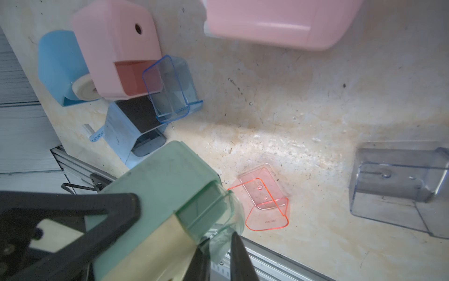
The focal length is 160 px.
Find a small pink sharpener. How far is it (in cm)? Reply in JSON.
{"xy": [114, 28], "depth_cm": 13.5}
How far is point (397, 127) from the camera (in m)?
0.119
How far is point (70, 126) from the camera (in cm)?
38.2
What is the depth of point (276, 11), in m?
0.064
